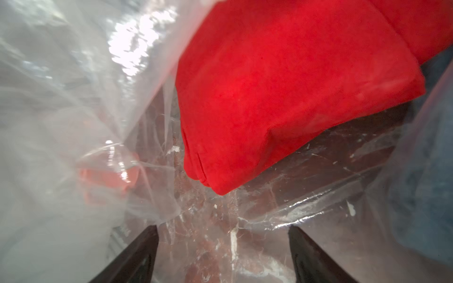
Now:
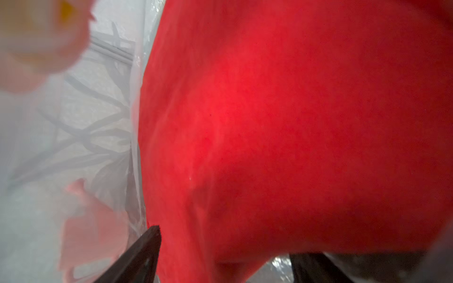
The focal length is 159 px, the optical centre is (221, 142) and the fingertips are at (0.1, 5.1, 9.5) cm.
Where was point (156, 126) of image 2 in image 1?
[203, 68]
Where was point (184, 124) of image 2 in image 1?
[236, 65]
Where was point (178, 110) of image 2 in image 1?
[230, 55]
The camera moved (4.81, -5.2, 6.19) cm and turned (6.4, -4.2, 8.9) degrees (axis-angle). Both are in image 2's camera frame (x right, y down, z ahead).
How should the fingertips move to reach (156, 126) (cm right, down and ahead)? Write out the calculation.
Match in image 1: (203, 68)
Lens distortion: small
Corrected for the turn = (203, 68) rotated by (-6.4, 4.2, -8.9) degrees = (206, 92)
Disparity in x = 206 − 156 = 50 px
Pixels from centre = 206 − 221 = -15 px
Depth = (focal length × move right − pixels from centre × move ahead) / disparity = (159 × 4.81 − (-15) × 6.19) / 50 = (764.79 − (-92.85)) / 50 = 857.64 / 50 = 17.2 cm
Right of the camera = (x − centre x) × depth / focal length = (156 − 221) × 17.2 / 159 = -7.0 cm
Down from the camera = (y − centre y) × depth / focal length = (126 − 142) × 17.2 / 159 = -1.7 cm
From the fingertips = (right, down, depth) − fingertips = (-7.0, -1.7, 17.2) − (0.1, 5.1, 9.5) = (-7.1, -6.8, 7.7) cm
Between the fingers? no
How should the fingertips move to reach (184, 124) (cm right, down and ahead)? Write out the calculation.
Match in image 1: (236, 65)
Lens distortion: small
Corrected for the turn = (236, 65) rotated by (-6.4, 4.2, -8.9) degrees = (237, 83)
Disparity in x = 237 − 184 = 53 px
Pixels from centre = 237 − 221 = 16 px
Depth = (focal length × move right − pixels from centre × move ahead) / disparity = (159 × 4.81 − 16 × 6.19) / 53 = (764.79 − 99.04) / 53 = 665.75 / 53 = 12.6 cm
Right of the camera = (x − centre x) × depth / focal length = (184 − 221) × 12.6 / 159 = -2.9 cm
Down from the camera = (y − centre y) × depth / focal length = (124 − 142) × 12.6 / 159 = -1.4 cm
From the fingertips = (right, down, depth) − fingertips = (-2.9, -1.4, 12.6) − (0.1, 5.1, 9.5) = (-3.0, -6.5, 3.1) cm
Between the fingers? no
